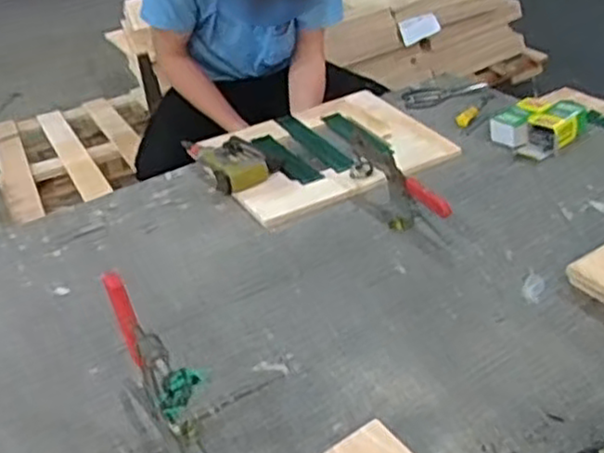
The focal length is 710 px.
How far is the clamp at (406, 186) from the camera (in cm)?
120.1
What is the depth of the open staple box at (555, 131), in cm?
140.2
